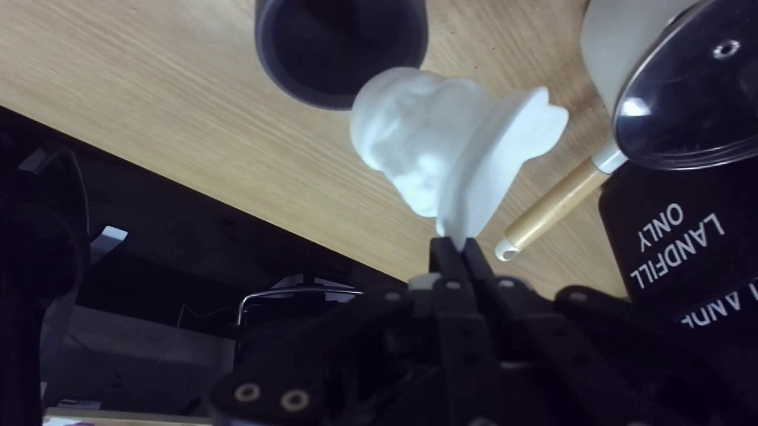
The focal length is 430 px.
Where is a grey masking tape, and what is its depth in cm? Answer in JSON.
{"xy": [322, 100], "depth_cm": 24.9}
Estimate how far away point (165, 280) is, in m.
2.378
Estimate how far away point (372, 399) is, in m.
0.114
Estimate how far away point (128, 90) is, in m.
0.337
